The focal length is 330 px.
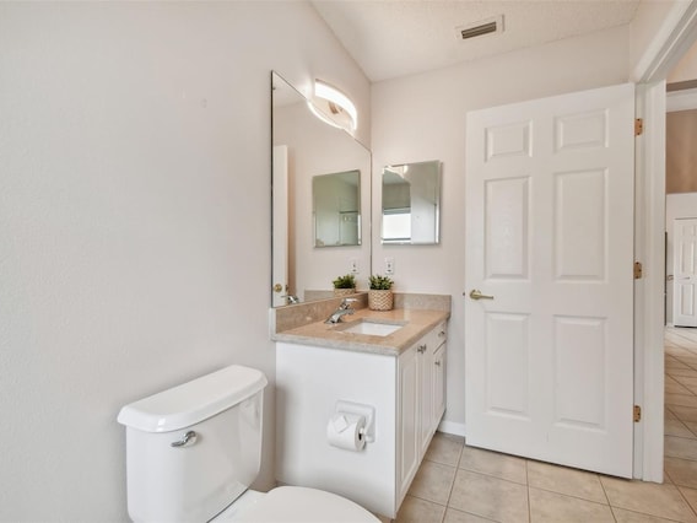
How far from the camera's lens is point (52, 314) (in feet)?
2.50

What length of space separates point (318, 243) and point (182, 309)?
96cm

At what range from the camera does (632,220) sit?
178cm

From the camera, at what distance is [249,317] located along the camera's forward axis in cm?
138

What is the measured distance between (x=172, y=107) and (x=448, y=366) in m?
2.17

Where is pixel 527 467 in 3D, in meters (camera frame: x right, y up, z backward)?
(1.03, -1.18, -1.92)

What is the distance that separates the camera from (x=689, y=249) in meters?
5.36

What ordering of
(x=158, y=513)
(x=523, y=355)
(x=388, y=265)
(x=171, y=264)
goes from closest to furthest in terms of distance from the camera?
1. (x=158, y=513)
2. (x=171, y=264)
3. (x=523, y=355)
4. (x=388, y=265)

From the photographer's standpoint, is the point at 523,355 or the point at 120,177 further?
the point at 523,355

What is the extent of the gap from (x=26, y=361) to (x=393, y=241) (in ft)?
6.79

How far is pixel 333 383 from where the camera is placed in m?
1.41

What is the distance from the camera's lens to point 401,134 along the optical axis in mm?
2473

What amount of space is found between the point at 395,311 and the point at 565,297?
1.00 meters

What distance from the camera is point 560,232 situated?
192cm

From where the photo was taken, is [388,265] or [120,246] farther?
[388,265]

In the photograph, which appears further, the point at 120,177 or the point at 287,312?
the point at 287,312

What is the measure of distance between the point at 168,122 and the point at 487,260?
1.83m

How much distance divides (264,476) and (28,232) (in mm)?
1302

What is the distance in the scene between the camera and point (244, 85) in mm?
1355

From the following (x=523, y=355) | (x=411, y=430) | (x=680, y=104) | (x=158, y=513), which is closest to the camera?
(x=158, y=513)

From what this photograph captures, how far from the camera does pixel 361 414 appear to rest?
52.9 inches

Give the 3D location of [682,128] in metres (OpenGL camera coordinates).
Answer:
(4.68, 1.87, -4.69)

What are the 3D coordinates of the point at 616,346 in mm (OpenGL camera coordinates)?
(1454, -463, -1812)
